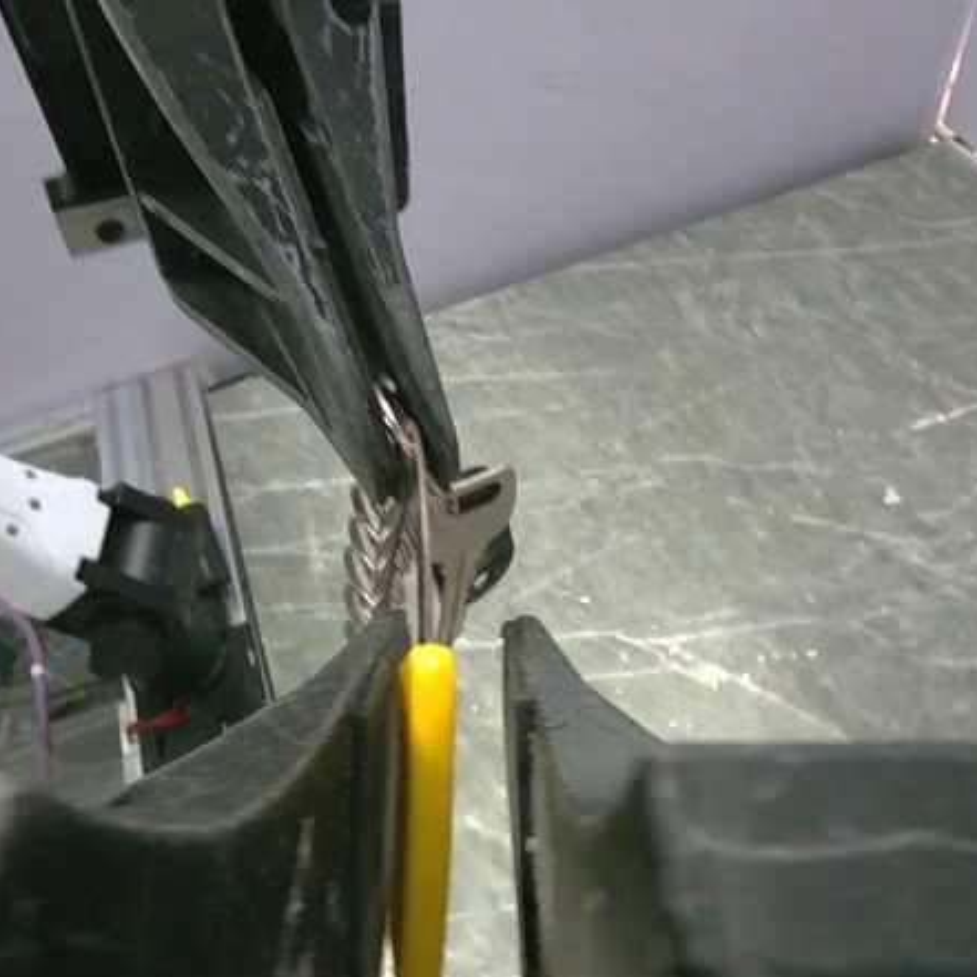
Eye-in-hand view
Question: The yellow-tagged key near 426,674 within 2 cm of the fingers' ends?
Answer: Nope.

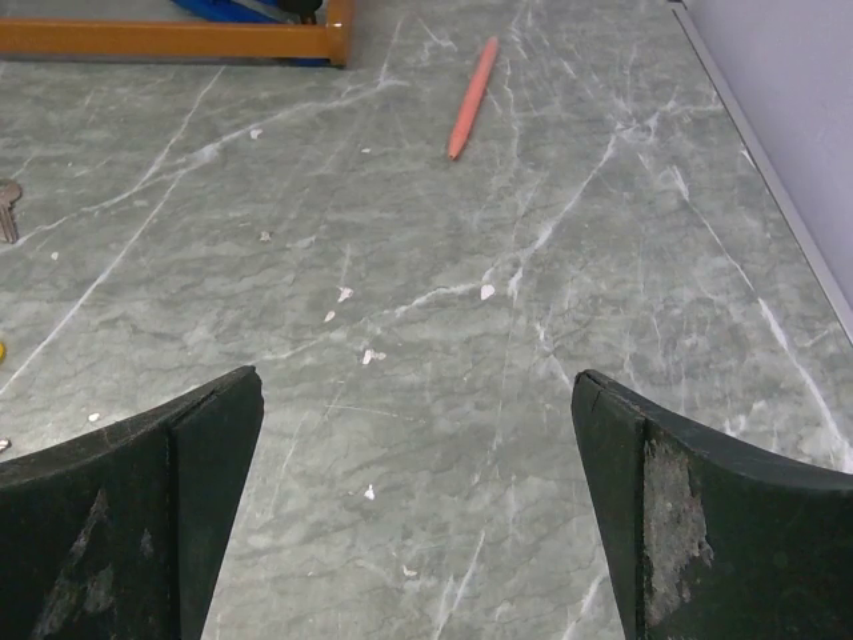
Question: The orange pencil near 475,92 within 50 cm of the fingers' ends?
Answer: Yep.

